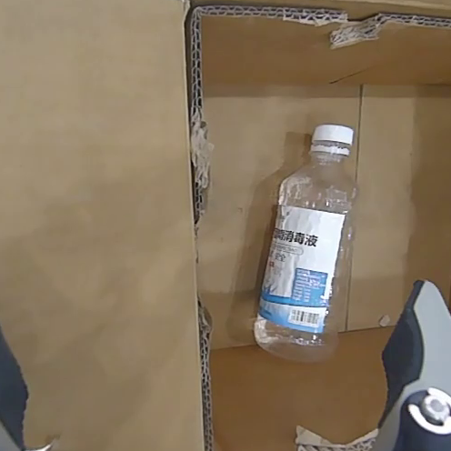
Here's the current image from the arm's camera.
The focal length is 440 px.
How broad is the bottle?
Options: 6 cm | 3 cm
6 cm
How long is the bottle in actual size?
Options: 18 cm | 13 cm
18 cm
